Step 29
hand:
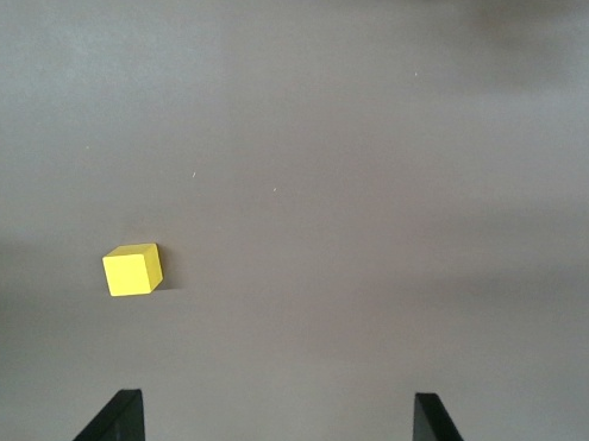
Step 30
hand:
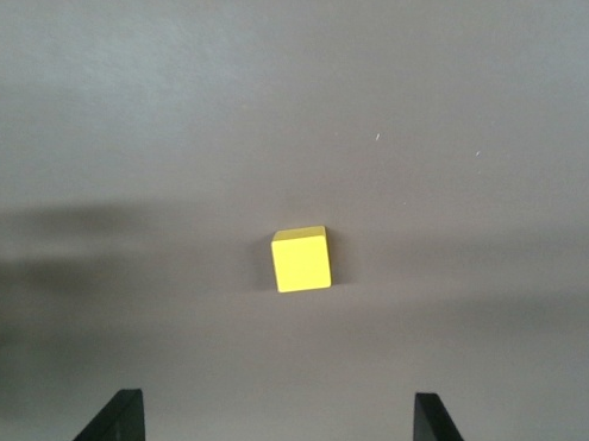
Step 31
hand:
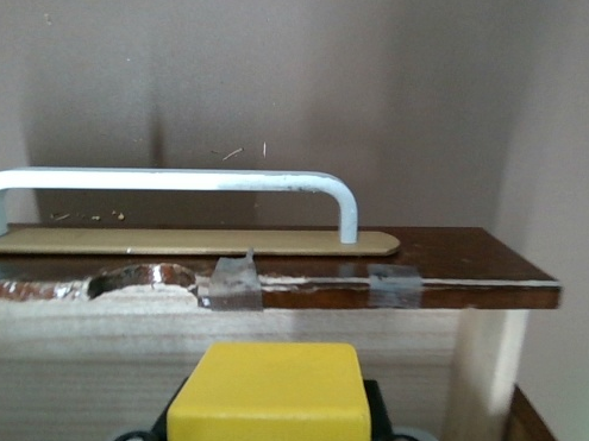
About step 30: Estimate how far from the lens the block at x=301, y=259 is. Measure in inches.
16 inches
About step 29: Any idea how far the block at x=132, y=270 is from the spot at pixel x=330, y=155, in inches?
11 inches
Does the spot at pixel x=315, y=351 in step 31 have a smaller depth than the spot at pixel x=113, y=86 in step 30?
yes
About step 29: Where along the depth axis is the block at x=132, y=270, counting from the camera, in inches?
21 inches
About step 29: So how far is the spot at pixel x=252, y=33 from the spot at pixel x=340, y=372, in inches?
17 inches
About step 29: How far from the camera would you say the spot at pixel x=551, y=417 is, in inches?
24 inches
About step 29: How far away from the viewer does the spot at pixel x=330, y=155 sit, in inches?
22 inches
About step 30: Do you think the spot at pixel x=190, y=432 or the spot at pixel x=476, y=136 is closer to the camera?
the spot at pixel x=476, y=136
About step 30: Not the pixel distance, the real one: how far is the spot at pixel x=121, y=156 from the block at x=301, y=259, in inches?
8 inches
